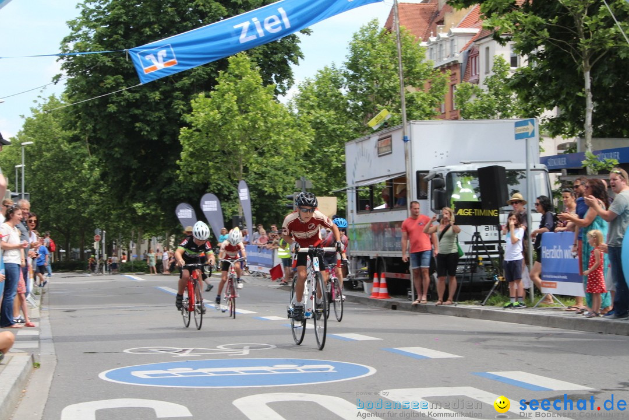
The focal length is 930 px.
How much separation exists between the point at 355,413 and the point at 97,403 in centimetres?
215

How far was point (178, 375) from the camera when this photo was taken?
8.85 meters

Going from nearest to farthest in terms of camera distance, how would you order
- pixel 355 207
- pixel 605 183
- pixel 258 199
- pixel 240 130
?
pixel 605 183 → pixel 355 207 → pixel 240 130 → pixel 258 199

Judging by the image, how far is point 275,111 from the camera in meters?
38.9

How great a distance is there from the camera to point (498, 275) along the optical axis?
1786 centimetres

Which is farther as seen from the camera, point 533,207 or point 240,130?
point 240,130

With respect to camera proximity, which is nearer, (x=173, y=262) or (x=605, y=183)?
(x=605, y=183)

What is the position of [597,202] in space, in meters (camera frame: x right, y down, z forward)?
(3.78, -0.11, 12.48)

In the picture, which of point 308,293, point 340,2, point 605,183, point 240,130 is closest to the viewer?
point 308,293

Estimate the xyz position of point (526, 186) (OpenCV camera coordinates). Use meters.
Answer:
(4.10, -0.46, 18.09)

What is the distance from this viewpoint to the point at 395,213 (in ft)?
67.4

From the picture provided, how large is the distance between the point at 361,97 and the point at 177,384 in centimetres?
5411

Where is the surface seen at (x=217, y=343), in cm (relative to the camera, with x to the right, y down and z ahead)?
(-123, 168, 1183)

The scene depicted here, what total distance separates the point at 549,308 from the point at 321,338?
19.7 ft

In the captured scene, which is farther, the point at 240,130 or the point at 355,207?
the point at 240,130

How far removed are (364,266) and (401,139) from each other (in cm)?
470

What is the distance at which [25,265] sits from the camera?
55.8 feet

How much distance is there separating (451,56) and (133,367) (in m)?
66.8

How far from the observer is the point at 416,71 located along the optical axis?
63.5 m

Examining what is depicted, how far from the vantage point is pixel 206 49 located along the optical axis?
15695mm

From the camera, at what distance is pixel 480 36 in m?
68.0

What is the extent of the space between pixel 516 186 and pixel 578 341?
24.4ft

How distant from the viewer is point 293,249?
11.1 m
